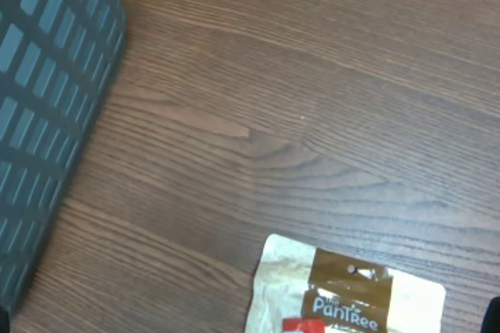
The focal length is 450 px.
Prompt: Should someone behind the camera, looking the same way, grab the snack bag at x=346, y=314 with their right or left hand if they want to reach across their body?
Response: left

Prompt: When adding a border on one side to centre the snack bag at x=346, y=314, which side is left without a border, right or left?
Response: left

